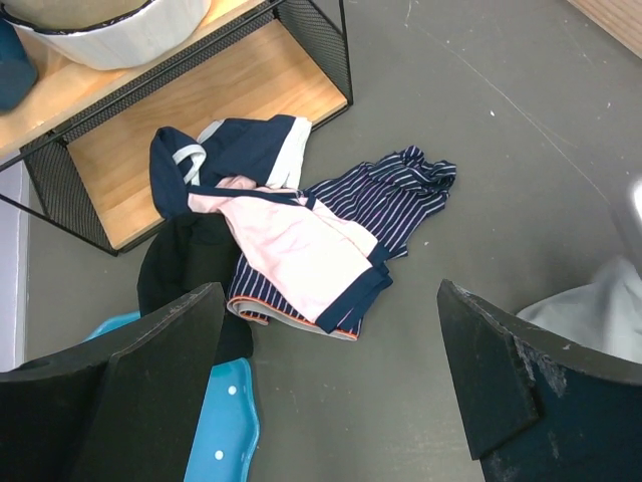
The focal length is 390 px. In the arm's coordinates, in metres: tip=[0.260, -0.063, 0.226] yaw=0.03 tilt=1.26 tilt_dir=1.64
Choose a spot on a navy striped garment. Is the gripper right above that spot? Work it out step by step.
Navy striped garment: at (388, 195)
Where the gripper would land: (359, 354)
Gap right in the image ≈ 0.032 m
Gap up in the image ≈ 0.139 m
Image right, in the arm's axes = (cos(yaw), sin(yaw)) = (cos(0.03), sin(0.03)) = (1.000, 0.030)
Image up, in the arm's axes = (-sin(yaw), cos(yaw)) = (-0.030, 1.000)
Move = gap right × image right + gap up × image up = 0.032 × (1.000, 0.030) + 0.139 × (-0.030, 1.000) = (0.028, 0.140) m
Target = tip + move = (0.260, -0.063) + (0.028, 0.140) = (0.288, 0.077) m
Distance to move = √(0.028² + 0.140²) = 0.143 m
Lined up (within 0.02 m)? 0.143 ≥ 0.02, so no
